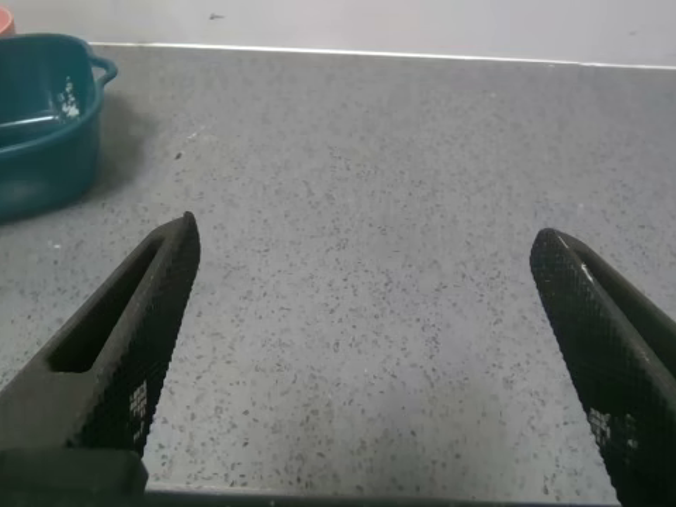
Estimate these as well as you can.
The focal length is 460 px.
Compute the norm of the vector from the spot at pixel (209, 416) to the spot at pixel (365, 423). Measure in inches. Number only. 3.6
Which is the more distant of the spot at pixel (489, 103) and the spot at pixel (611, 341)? spot at pixel (489, 103)
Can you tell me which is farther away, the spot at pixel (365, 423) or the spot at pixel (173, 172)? spot at pixel (173, 172)
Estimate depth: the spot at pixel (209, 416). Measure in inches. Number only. 10.4
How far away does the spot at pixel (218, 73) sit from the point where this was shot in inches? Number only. 22.3
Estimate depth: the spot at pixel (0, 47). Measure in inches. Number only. 16.6
